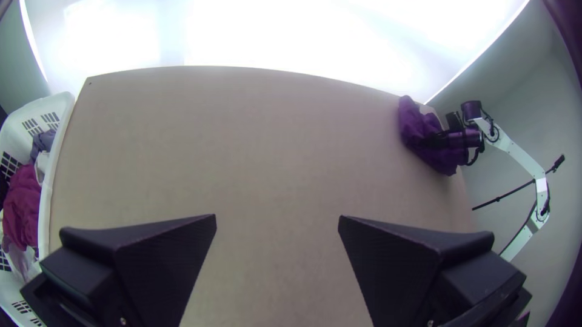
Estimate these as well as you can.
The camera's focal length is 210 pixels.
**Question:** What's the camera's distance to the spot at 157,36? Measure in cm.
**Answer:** 47.2 centimeters

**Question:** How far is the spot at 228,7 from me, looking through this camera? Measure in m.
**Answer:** 0.456 meters

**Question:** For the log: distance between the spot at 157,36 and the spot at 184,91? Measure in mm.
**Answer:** 331 millimeters

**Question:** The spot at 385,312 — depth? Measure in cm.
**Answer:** 5.8 centimeters

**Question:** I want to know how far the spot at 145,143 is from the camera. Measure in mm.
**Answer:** 304 millimeters

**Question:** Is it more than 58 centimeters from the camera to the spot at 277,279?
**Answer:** no

